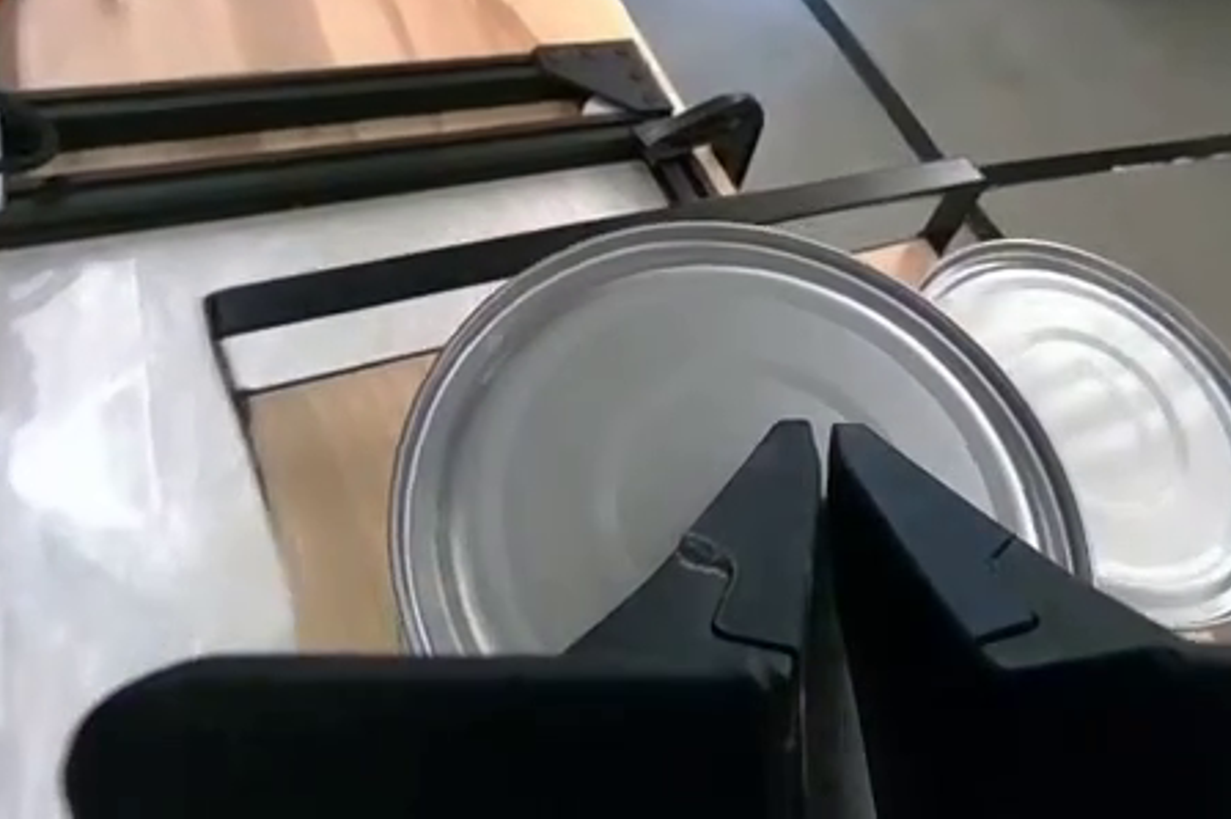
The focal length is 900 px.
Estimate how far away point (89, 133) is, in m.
0.395
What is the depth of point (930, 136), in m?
2.078
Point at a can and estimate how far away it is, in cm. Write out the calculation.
Location: (691, 333)
Endpoints: (397, 467), (1010, 383)
Size in the image = √((1010 - 397)² + (467 - 383)²) = 619 px
Actual size ≈ 8.3 cm
Depth = focal length · actual size / size in the image = 900 · 8.3 / 619 = 12.1 cm
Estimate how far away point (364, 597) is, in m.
0.323
